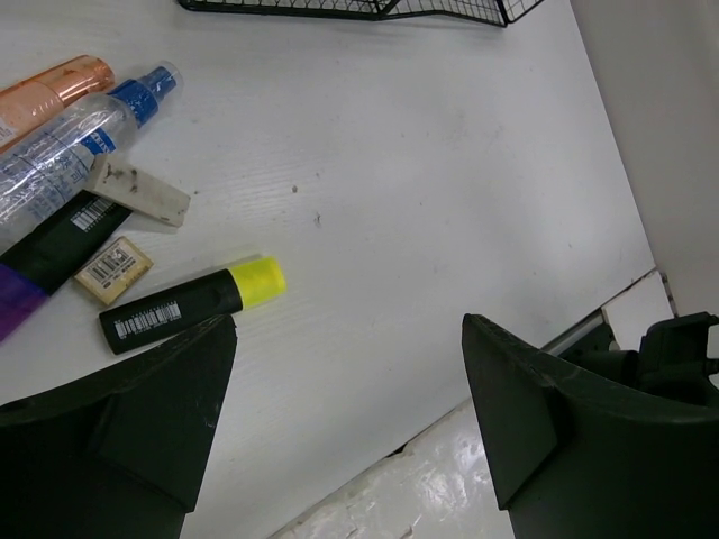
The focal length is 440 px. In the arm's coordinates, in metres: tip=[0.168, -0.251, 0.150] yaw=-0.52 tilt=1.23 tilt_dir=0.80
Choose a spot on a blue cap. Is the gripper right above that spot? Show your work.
Blue cap: at (143, 94)
Going straight down, the gripper lands at: (217, 354)
Gap right in the image ≈ -0.061 m
Gap up in the image ≈ 0.139 m
Image right, in the arm's axes = (cos(yaw), sin(yaw)) = (cos(-0.52), sin(-0.52)) = (0.868, -0.497)
Image up, in the arm's axes = (-sin(yaw), cos(yaw)) = (0.497, 0.868)
Move = gap right × image right + gap up × image up = -0.061 × (0.868, -0.497) + 0.139 × (0.497, 0.868) = (0.016, 0.151) m
Goal = tip + move = (0.168, -0.251) + (0.016, 0.151) = (0.184, -0.100) m
Length of the move = √(0.016² + 0.151²) = 0.152 m
Lined up (within 0.02 m)? 0.152 ≥ 0.02, so no
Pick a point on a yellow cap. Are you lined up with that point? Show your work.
Yellow cap: at (261, 283)
Going straight down, the gripper lands at: (217, 354)
Gap right in the image ≈ 0.019 m
Gap up in the image ≈ 0.043 m
Image right, in the arm's axes = (cos(yaw), sin(yaw)) = (cos(-0.52), sin(-0.52)) = (0.868, -0.497)
Image up, in the arm's axes = (-sin(yaw), cos(yaw)) = (0.497, 0.868)
Move = gap right × image right + gap up × image up = 0.019 × (0.868, -0.497) + 0.043 × (0.497, 0.868) = (0.038, 0.028) m
Goal = tip + move = (0.168, -0.251) + (0.038, 0.028) = (0.206, -0.223) m
Length of the move = √(0.038² + 0.028²) = 0.047 m
Lined up (within 0.02 m)? 0.047 ≥ 0.02, so no
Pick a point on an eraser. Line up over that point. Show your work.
Eraser: at (120, 264)
Going straight down, the gripper lands at: (217, 354)
Gap right in the image ≈ -0.059 m
Gap up in the image ≈ 0.043 m
Image right, in the arm's axes = (cos(yaw), sin(yaw)) = (cos(-0.52), sin(-0.52)) = (0.868, -0.497)
Image up, in the arm's axes = (-sin(yaw), cos(yaw)) = (0.497, 0.868)
Move = gap right × image right + gap up × image up = -0.059 × (0.868, -0.497) + 0.043 × (0.497, 0.868) = (-0.030, 0.067) m
Goal = tip + move = (0.168, -0.251) + (-0.030, 0.067) = (0.138, -0.184) m
Length of the move = √((-0.030)² + 0.067²) = 0.073 m
Lined up before moving (within 0.02 m)? 0.073 ≥ 0.02, so no
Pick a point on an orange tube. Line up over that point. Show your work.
Orange tube: at (36, 100)
Going straight down, the gripper lands at: (217, 354)
Gap right in the image ≈ -0.108 m
Gap up in the image ≈ 0.124 m
Image right, in the arm's axes = (cos(yaw), sin(yaw)) = (cos(-0.52), sin(-0.52)) = (0.868, -0.497)
Image up, in the arm's axes = (-sin(yaw), cos(yaw)) = (0.497, 0.868)
Move = gap right × image right + gap up × image up = -0.108 × (0.868, -0.497) + 0.124 × (0.497, 0.868) = (-0.032, 0.161) m
Goal = tip + move = (0.168, -0.251) + (-0.032, 0.161) = (0.136, -0.090) m
Length of the move = √((-0.032)² + 0.161²) = 0.164 m
Lined up before moving (within 0.02 m)? 0.164 ≥ 0.02, so no
